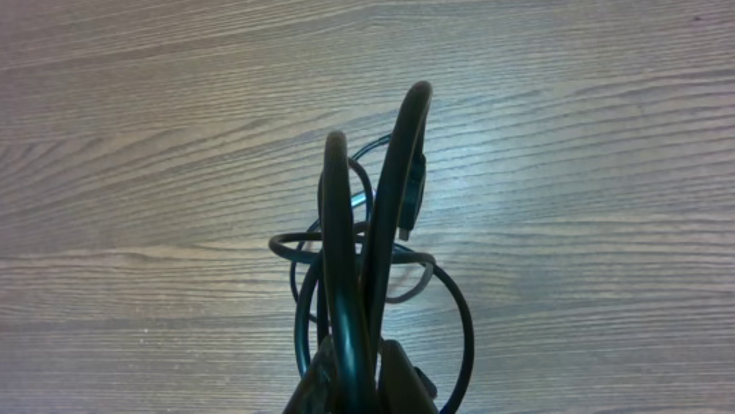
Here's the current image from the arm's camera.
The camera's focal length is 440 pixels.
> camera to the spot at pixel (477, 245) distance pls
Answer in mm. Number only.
403
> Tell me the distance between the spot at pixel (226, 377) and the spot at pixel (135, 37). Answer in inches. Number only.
14.5
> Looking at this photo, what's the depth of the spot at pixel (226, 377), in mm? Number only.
434
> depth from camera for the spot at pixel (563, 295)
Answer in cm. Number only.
38.8
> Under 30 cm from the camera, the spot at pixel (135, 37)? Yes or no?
No.
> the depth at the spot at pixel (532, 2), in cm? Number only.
40.8
